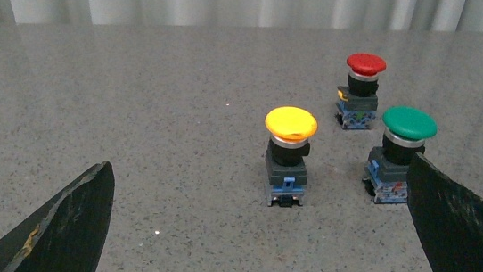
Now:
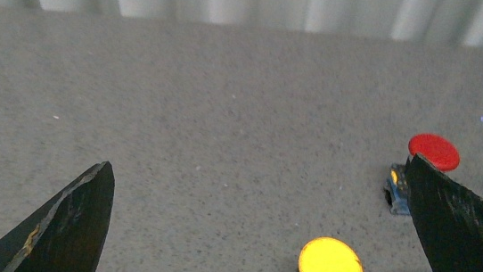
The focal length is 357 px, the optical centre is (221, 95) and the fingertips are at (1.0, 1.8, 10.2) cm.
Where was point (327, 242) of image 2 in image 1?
[287, 109]
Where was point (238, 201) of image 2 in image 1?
[211, 131]
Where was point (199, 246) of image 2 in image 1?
[179, 162]
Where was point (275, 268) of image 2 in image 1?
[249, 170]
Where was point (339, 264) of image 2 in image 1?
[298, 118]
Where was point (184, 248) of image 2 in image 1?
[166, 164]
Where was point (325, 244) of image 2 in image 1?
[285, 110]
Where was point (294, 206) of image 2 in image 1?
[261, 131]
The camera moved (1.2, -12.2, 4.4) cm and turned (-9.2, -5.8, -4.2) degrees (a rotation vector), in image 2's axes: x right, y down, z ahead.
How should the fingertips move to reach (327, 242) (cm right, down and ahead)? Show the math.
Same point in image 1: (287, 109)
Lens distortion: small
Without the rotation = (287, 109) rotated by (9.2, 5.8, 4.2) degrees = (327, 57)
Disparity in y = 57 - 242 = -185 px
Pixels from centre = 57 - 95 = -38 px
Depth = (focal length × move down - pixels from centre × move ahead) / disparity = (357 × (-12.2) - (-38) × 4.4) / (-185) = (-4355.4 - (-167.2)) / (-185) = -4188.2 / (-185) = 22.6 cm
Right of the camera = (x - centre x) × depth / focal length = (327 - 221) × 22.6 / 357 = 6.7 cm
Down from the camera = (y - centre y) × depth / focal length = (242 - 95) × 22.6 / 357 = 9.3 cm
Offset = (right, down, depth) - fingertips = (6.7, 9.3, 22.6) - (1.0, 1.8, 10.2) = (5.7, 7.5, 12.4) cm
Is that point where the fingertips would close? no
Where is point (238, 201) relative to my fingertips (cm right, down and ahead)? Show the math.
Same point in image 1: (211, 131)
Lens distortion: small
Without the rotation = (211, 131) rotated by (9.2, 5.8, 4.2) degrees = (247, 74)
Disparity in y = 74 - 201 = -127 px
Pixels from centre = 74 - 95 = -21 px
Depth = (focal length × move down - pixels from centre × move ahead) / disparity = (357 × (-12.2) - (-21) × 4.4) / (-127) = (-4355.4 - (-92.4)) / (-127) = -4263 / (-127) = 33.6 cm
Right of the camera = (x - centre x) × depth / focal length = (238 - 221) × 33.6 / 357 = 1.6 cm
Down from the camera = (y - centre y) × depth / focal length = (201 - 95) × 33.6 / 357 = 10.0 cm
Offset = (right, down, depth) - fingertips = (1.6, 10.0, 33.6) - (1.0, 1.8, 10.2) = (0.6, 8.2, 23.4) cm
Is that point where the fingertips would close? no
